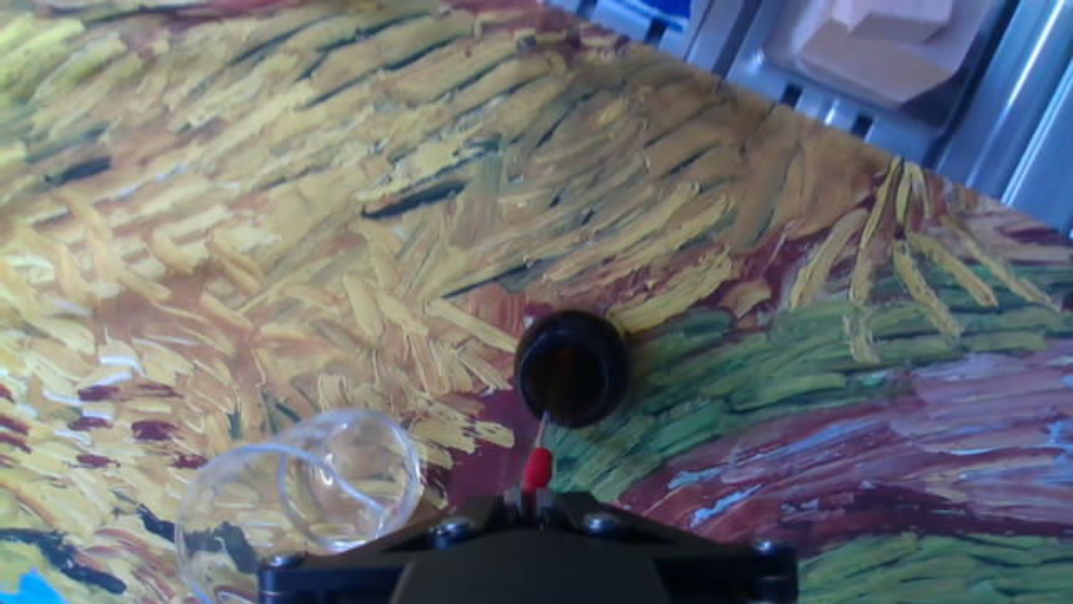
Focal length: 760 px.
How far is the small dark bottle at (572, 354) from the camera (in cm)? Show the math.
True size ≈ 5.1 cm
Opposite edges: (572, 311), (572, 426)
Apparent size = 426 − 311 = 115 px
Depth = focal length × true size / apparent size = 760 × 5.1 / 115 = 33.7 cm
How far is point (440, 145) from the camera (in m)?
0.421
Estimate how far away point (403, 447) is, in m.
0.425
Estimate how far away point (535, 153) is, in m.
0.416
